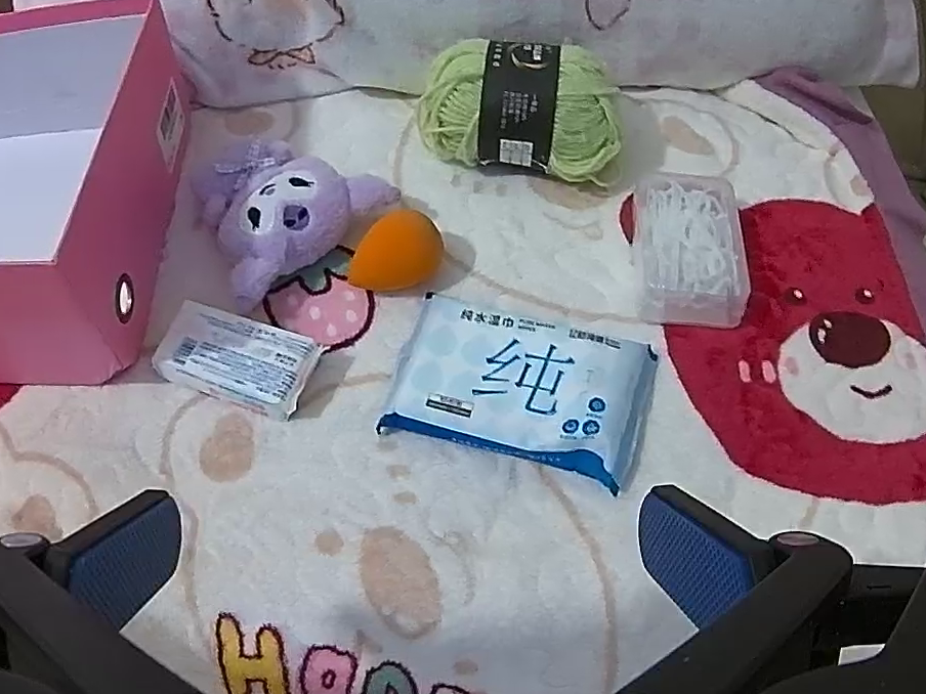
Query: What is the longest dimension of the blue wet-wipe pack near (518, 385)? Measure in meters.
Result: approx. 0.125 meters
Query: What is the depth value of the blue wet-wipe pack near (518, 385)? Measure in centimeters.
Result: approx. 36.0 centimeters
